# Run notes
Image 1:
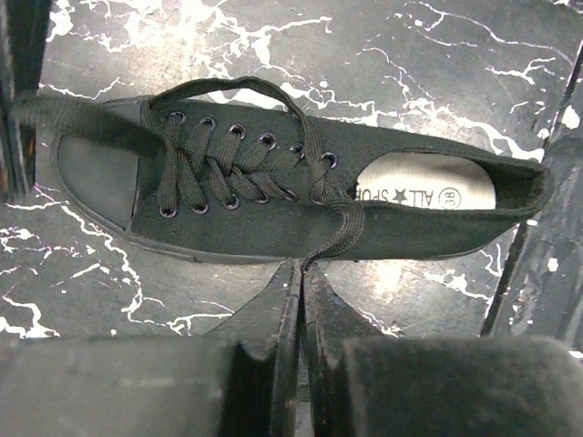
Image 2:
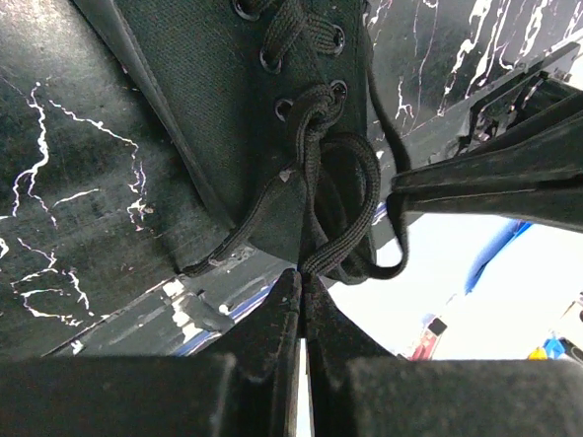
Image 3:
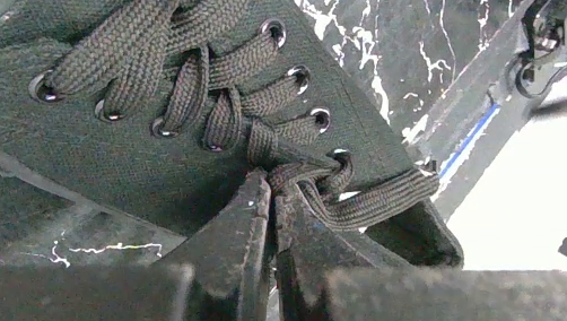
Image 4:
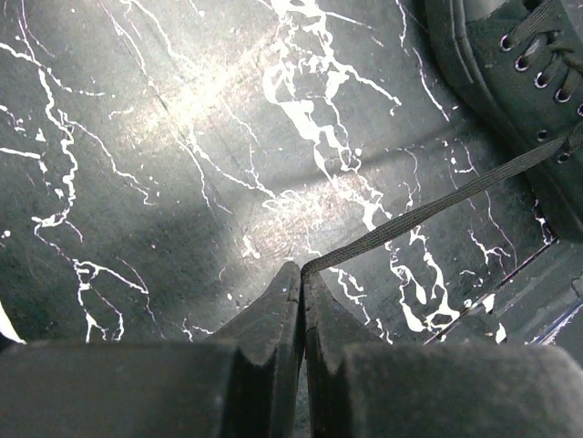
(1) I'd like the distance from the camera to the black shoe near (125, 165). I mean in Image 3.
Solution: 129 mm.
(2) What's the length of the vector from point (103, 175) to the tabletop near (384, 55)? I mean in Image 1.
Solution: 181 mm.
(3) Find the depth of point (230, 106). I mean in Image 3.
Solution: 126 mm.
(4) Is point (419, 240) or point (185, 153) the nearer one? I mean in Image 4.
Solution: Point (185, 153).
